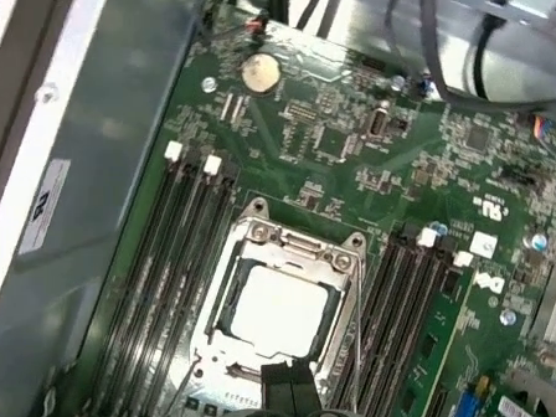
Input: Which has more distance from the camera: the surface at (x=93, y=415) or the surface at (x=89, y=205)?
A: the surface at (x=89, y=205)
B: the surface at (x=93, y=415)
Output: B
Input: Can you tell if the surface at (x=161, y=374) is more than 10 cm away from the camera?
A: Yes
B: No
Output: A
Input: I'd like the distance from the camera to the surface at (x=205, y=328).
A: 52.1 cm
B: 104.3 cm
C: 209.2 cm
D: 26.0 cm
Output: D
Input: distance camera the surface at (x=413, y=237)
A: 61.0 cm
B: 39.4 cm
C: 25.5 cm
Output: C
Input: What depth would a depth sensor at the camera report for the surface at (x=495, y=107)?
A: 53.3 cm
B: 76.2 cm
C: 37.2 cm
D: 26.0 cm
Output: D
